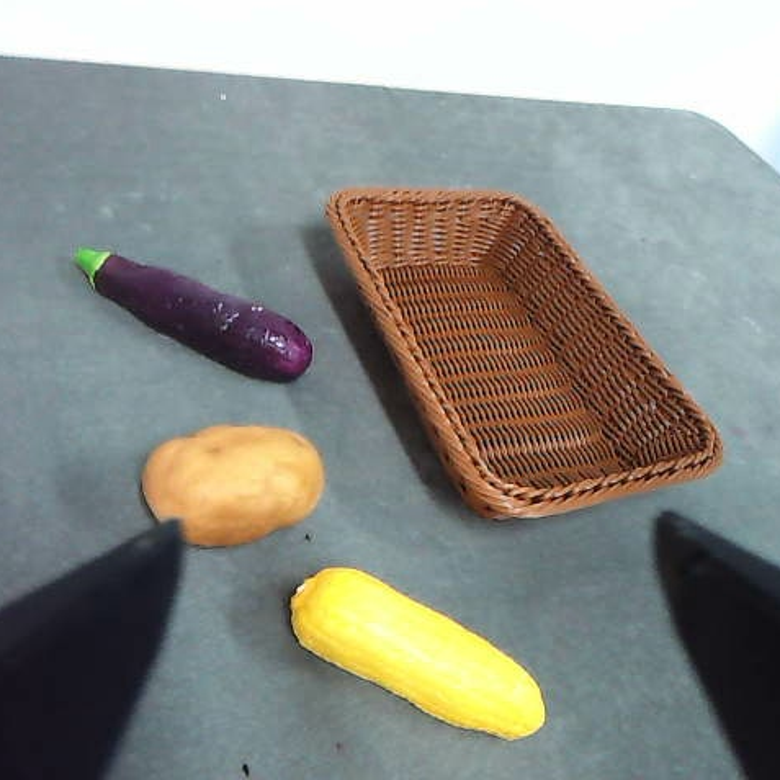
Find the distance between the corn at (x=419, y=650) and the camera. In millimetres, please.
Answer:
346 millimetres
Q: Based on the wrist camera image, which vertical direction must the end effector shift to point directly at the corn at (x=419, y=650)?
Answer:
Down
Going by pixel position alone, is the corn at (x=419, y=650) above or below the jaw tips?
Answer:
Below
